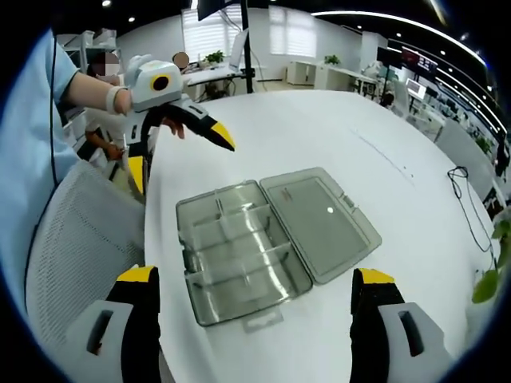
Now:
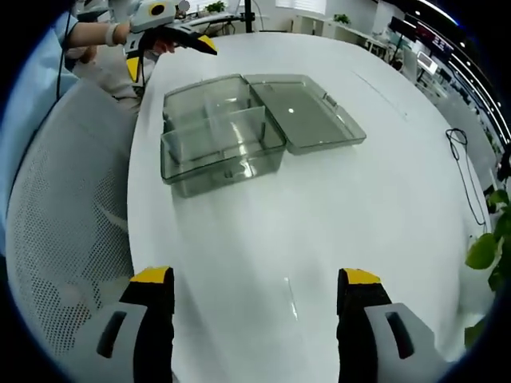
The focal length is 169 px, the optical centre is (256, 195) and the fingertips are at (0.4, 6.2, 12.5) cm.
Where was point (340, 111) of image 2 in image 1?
[357, 213]
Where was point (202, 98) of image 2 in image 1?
[217, 207]
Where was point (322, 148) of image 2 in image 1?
[345, 269]
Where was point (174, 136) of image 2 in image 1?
[199, 277]
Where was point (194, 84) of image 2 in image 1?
[208, 193]
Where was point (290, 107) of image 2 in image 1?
[309, 218]
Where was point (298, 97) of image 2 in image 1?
[314, 199]
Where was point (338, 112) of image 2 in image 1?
[355, 215]
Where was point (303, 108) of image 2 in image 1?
[322, 216]
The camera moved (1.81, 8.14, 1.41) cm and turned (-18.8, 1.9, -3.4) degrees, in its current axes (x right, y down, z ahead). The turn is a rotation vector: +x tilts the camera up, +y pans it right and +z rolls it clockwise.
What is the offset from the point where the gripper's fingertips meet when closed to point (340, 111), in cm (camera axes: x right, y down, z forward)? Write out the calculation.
In image 1: (357, 213)
Lens distortion: too large to triangulate
Depth ≈ 19.6 cm
Right of the camera ≈ 11.9 cm
Down from the camera ≈ -11.8 cm
From the fingertips = (right, down, depth) − fingertips = (11.9, -11.8, 19.6) − (0.4, 6.2, 12.5) = (11.5, -18.0, 7.1) cm
Between the fingers? no
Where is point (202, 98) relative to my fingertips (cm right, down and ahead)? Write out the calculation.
In image 1: (217, 207)
Lens distortion: too large to triangulate
Depth ≈ 21.8 cm
Right of the camera ≈ -8.2 cm
Down from the camera ≈ -14.7 cm
From the fingertips = (right, down, depth) − fingertips = (-8.2, -14.7, 21.8) − (0.4, 6.2, 12.5) = (-8.6, -20.9, 9.3) cm
Between the fingers? no
